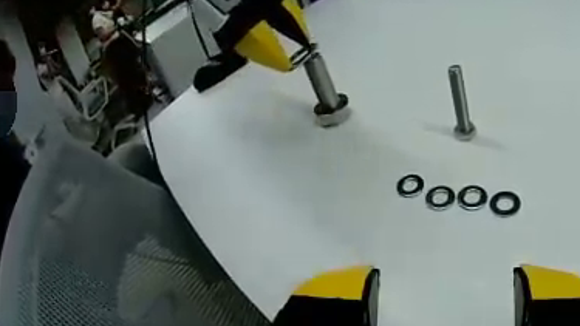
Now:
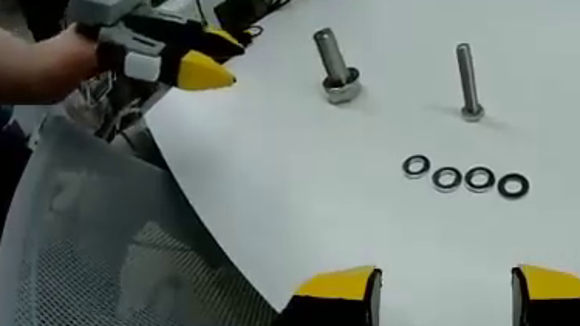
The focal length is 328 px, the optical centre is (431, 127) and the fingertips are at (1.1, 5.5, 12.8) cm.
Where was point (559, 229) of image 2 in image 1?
[551, 243]
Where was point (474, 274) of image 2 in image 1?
[470, 286]
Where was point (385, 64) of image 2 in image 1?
[378, 85]
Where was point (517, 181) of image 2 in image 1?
[509, 199]
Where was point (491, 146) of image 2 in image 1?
[483, 164]
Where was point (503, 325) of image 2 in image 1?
out of view
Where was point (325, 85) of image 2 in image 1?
[316, 111]
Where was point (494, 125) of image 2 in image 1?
[486, 144]
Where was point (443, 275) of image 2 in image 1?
[439, 288]
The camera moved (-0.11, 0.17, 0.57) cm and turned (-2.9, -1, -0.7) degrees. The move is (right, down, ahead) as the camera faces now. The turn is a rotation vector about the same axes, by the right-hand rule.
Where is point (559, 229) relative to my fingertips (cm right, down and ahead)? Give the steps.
Match in image 1: (551, 243)
Lens distortion: too large to triangulate
Depth ≈ 16.7 cm
Right of the camera ≈ 7.1 cm
Down from the camera ≈ 5.7 cm
From the fingertips = (right, down, depth) − fingertips = (7.1, 5.7, 16.7) − (1.1, 5.5, 12.8) = (6.0, 0.2, 3.9) cm
If I closed now, would that point be between the fingertips? no
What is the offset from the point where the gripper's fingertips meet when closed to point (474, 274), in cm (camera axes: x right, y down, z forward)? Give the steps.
Match in image 1: (470, 286)
Lens distortion: too large to triangulate
Depth ≈ 15.8 cm
Right of the camera ≈ 2.2 cm
Down from the camera ≈ 7.7 cm
From the fingertips = (right, down, depth) − fingertips = (2.2, 7.7, 15.8) − (1.1, 5.5, 12.8) = (1.1, 2.2, 3.0) cm
If I closed now, would that point be between the fingertips? no
